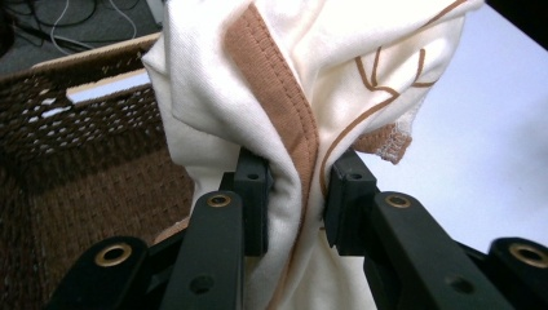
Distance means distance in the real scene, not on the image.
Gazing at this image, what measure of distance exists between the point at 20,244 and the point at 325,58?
1.031 ft

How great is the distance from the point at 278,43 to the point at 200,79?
0.080 feet

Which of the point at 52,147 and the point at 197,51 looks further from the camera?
the point at 52,147

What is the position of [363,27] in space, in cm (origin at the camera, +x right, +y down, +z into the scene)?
(2.7, -3.8, 8.2)

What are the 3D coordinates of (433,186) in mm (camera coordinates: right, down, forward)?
(204, 41, 352)

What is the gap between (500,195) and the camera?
1.166 ft

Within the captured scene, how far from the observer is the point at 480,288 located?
0.048m

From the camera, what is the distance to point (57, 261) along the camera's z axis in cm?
26.6

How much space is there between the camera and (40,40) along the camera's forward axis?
1.202 m

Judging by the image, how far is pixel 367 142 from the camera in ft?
0.343

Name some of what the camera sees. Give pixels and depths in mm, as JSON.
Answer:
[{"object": "cloth", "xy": [291, 78], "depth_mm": 82}]

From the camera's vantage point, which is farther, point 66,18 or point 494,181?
point 66,18

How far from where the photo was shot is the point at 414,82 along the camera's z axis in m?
0.092

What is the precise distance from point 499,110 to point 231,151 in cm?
49.1

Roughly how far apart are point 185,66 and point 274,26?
0.094ft

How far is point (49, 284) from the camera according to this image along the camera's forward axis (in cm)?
25.6

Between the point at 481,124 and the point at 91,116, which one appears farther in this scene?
the point at 481,124

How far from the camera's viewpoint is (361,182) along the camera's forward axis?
0.260 ft
